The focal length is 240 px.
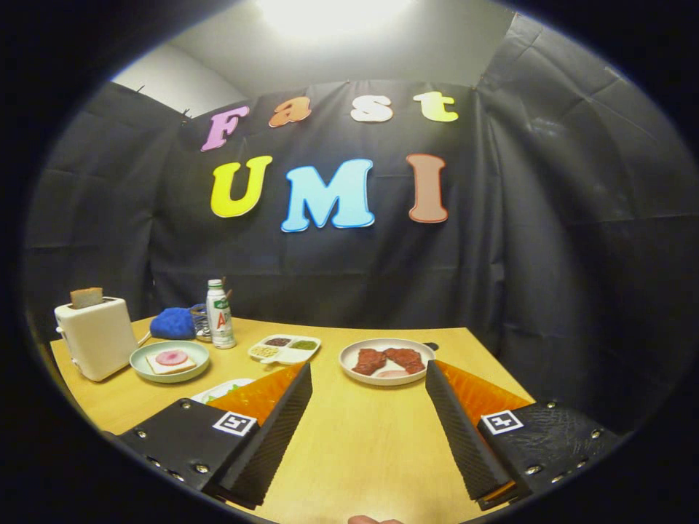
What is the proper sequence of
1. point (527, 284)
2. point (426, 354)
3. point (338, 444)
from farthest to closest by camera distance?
point (527, 284) > point (426, 354) > point (338, 444)

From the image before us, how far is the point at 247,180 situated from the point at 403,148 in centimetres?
54.9

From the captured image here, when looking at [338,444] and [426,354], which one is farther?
[426,354]

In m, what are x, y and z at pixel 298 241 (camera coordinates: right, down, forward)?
(-0.158, -0.073, 0.716)

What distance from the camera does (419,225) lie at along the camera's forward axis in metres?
0.666

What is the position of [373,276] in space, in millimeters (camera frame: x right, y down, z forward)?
(67, 46, 679)

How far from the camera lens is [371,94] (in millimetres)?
686

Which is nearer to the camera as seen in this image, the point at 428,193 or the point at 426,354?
the point at 426,354

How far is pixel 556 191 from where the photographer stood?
45.2 cm

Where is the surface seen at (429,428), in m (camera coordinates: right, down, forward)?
(0.082, 0.209, 0.188)

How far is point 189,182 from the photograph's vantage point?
0.789 m

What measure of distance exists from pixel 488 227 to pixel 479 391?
656mm

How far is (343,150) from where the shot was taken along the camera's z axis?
70.5 centimetres

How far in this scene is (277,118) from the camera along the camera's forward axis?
760 mm

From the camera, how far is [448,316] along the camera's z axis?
24.87 inches

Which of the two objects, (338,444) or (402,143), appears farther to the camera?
(402,143)

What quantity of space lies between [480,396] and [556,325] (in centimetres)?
66.4

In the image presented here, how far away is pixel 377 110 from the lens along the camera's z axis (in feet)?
2.234

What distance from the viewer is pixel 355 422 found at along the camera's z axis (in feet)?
0.704

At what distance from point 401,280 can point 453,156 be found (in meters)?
0.486

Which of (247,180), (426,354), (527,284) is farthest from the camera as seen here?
(247,180)

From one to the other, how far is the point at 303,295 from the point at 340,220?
0.275 metres

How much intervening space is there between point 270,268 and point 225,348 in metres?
0.351
